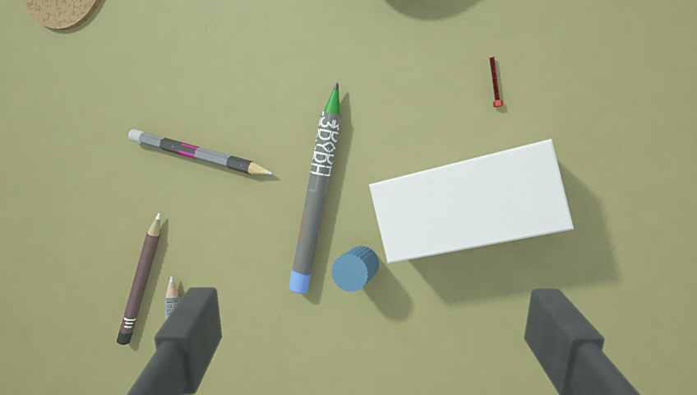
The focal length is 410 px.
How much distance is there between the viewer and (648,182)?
21.3 cm

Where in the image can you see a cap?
(355, 268)

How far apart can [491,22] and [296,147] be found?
139 mm

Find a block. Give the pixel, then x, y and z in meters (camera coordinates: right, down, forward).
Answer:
(473, 203), at (0.062, 0.003, 0.204)

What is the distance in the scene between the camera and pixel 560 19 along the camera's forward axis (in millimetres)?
221

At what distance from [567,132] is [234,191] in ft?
0.696

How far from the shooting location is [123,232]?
321 mm

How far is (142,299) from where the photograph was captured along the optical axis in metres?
0.320

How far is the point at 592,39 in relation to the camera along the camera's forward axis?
8.54 inches

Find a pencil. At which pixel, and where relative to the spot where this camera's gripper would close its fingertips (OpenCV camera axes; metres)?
[196, 152], offset (-0.113, -0.065, 0.167)

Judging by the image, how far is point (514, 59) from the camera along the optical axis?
0.229 meters

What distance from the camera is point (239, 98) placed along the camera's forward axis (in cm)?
28.3

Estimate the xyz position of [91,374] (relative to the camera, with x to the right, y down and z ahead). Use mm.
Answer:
(-214, 147, 341)

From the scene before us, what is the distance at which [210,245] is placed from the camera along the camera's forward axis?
0.297 m

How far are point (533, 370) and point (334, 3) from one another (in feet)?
0.822

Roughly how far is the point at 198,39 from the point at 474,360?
281mm

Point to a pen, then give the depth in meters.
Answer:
(139, 283), 0.308 meters

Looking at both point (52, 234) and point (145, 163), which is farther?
point (52, 234)

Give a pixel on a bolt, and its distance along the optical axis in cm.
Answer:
(495, 83), 22.9 cm

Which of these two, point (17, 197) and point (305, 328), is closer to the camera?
point (305, 328)

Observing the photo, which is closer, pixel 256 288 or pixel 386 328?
pixel 386 328

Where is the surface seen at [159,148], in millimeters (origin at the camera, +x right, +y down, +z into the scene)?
(-137, -36, 299)

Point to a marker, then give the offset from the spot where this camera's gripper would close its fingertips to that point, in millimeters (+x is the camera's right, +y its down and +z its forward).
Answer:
(316,193), offset (-28, -36, 138)
